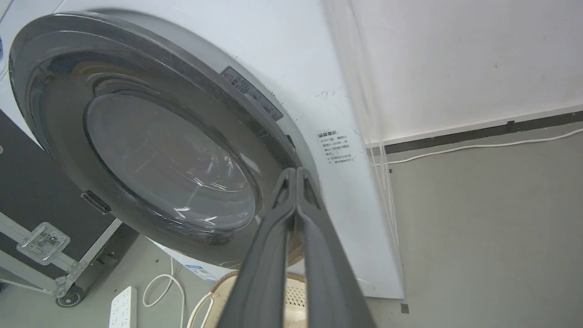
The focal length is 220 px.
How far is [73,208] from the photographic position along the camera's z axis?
0.923m

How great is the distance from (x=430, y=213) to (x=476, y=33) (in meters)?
0.501

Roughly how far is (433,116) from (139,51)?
82.1 cm

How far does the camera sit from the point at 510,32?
0.545 metres

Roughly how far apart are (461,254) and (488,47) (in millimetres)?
550

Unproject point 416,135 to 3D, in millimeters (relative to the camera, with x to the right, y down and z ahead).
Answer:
(452, -93, 794)

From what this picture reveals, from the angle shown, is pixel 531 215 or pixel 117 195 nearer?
pixel 117 195

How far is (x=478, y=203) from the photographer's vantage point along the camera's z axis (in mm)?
599

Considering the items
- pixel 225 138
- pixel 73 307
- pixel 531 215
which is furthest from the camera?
pixel 73 307

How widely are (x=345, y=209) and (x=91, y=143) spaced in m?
0.440

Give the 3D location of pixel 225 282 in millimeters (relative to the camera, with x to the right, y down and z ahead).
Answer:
(-163, 306, 564)

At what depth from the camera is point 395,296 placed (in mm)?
486

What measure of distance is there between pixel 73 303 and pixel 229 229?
1.135m

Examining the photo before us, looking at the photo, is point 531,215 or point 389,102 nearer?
point 531,215

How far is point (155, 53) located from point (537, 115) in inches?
38.76

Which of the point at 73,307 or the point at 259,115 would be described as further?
the point at 73,307

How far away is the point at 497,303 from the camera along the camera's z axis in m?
0.433

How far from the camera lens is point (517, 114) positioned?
66.5 centimetres

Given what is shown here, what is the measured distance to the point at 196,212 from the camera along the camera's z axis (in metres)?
0.471

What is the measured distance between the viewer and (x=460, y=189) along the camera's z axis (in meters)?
0.653

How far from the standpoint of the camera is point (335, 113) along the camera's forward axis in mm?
223

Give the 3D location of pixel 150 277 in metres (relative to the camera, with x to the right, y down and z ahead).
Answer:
(-0.581, 0.482, 0.915)

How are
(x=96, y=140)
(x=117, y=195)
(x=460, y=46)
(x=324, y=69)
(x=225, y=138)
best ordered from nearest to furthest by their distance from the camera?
(x=324, y=69), (x=225, y=138), (x=96, y=140), (x=117, y=195), (x=460, y=46)
